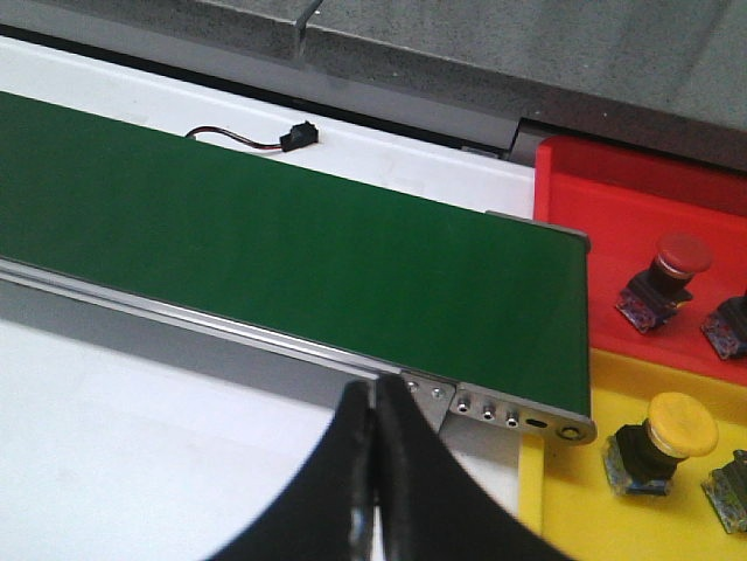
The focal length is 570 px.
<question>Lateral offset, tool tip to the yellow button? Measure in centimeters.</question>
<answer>Right 16.7 cm</answer>
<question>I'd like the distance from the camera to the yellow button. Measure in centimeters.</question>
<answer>31.7 cm</answer>
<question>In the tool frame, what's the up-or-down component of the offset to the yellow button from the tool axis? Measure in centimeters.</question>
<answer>Down 12.2 cm</answer>
